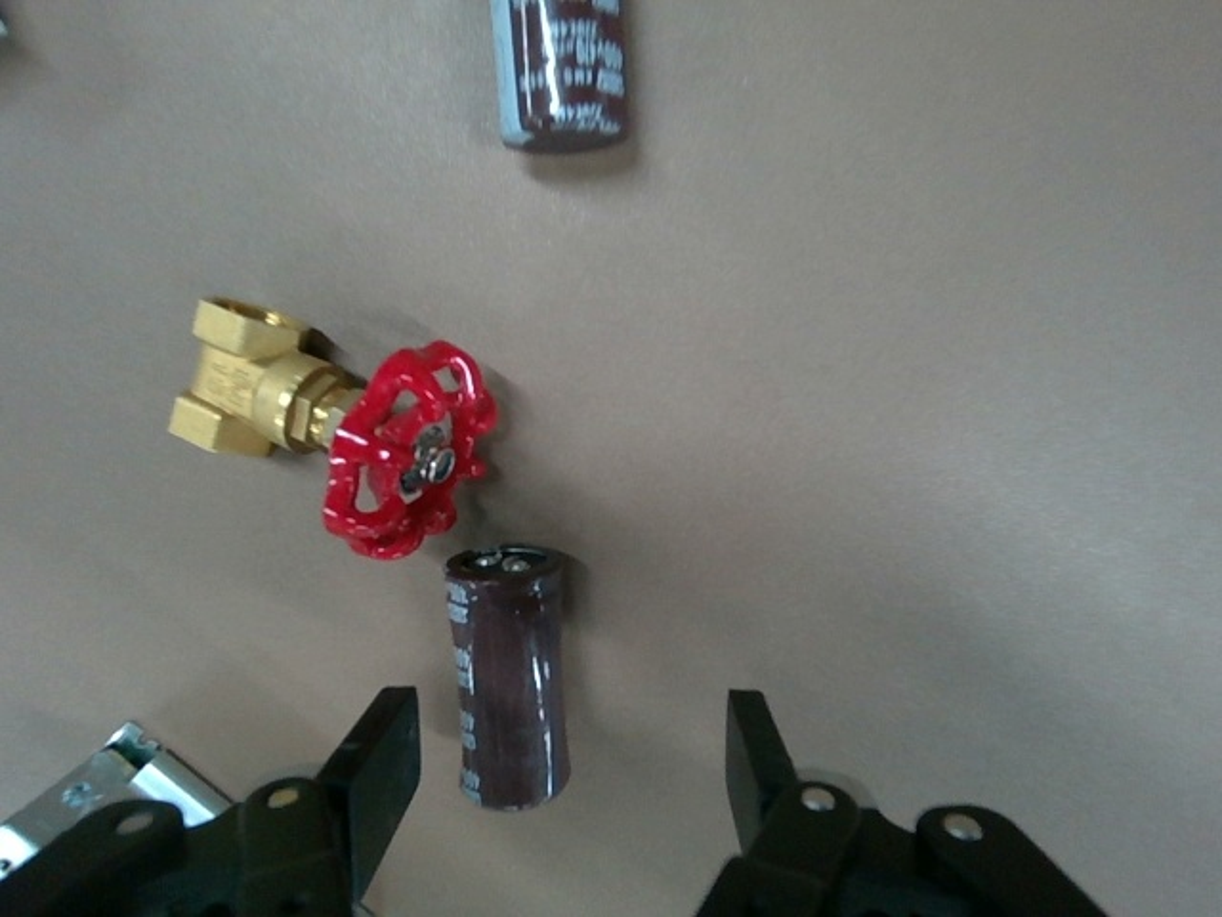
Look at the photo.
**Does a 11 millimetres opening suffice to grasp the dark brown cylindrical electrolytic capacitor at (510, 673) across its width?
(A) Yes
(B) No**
B

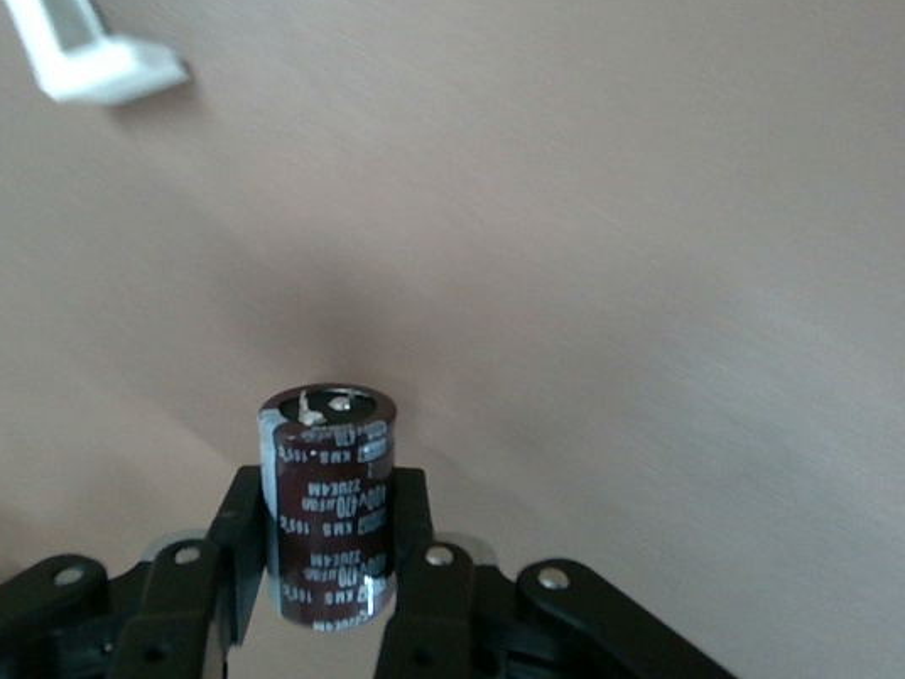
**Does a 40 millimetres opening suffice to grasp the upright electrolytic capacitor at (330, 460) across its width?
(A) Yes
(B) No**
A

